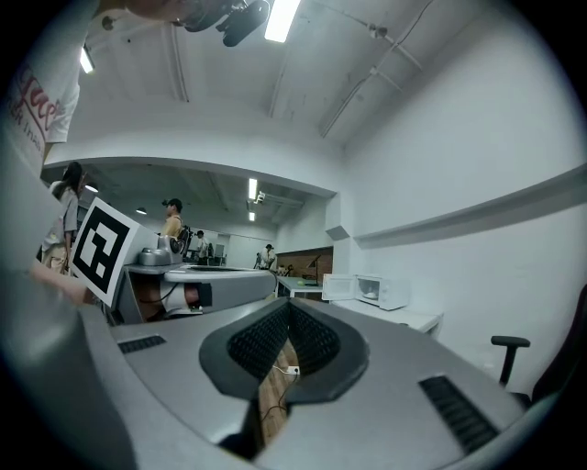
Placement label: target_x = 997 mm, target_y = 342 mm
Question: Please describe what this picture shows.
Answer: The picture shows a fisheye view over a grey gripper in a white-walled room, with a black-and-white marker on the left, a microwave with its door open on the right, and several people in the background.

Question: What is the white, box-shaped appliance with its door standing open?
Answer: A microwave oven

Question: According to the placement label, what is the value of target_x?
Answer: 997 mm

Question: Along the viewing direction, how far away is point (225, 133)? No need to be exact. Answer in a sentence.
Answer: From the lens, point (225, 133) is about 5 feet away.

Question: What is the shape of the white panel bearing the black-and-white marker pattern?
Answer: Square

